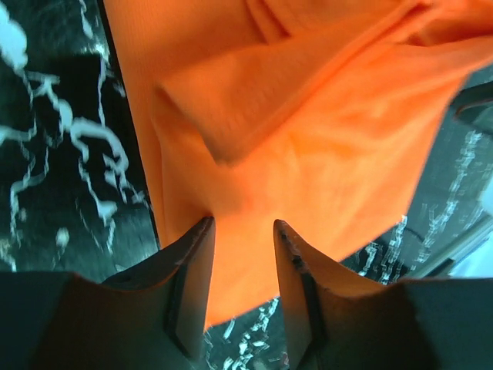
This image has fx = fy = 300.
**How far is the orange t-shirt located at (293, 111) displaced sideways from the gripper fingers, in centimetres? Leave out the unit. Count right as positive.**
2.1

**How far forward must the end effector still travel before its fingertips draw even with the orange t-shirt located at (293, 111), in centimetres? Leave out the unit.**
2.5

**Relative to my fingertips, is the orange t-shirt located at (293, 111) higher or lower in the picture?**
higher

